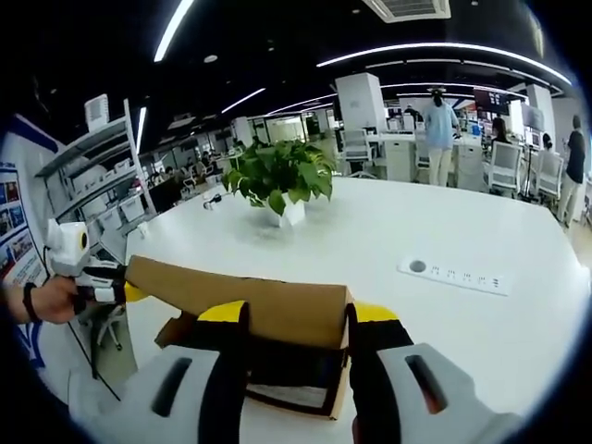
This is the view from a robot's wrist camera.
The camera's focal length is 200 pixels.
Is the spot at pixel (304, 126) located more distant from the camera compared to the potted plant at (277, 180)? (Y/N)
Y.
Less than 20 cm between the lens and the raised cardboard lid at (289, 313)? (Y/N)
Y.
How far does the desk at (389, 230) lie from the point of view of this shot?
0.526 m.
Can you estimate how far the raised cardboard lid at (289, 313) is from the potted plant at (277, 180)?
0.496 m.
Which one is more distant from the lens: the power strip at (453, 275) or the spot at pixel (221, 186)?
The spot at pixel (221, 186).
